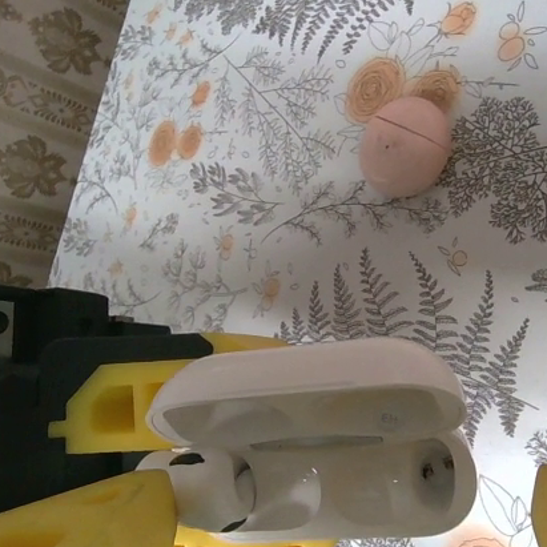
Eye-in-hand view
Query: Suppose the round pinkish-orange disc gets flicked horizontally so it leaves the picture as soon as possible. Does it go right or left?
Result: right
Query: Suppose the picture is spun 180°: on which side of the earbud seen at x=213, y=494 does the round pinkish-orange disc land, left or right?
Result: left
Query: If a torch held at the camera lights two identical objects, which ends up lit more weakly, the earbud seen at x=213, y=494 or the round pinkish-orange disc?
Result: the round pinkish-orange disc
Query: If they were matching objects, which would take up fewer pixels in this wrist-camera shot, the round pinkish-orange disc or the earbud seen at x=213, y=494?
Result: the round pinkish-orange disc
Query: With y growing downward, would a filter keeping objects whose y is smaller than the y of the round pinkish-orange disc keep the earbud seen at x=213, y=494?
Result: no
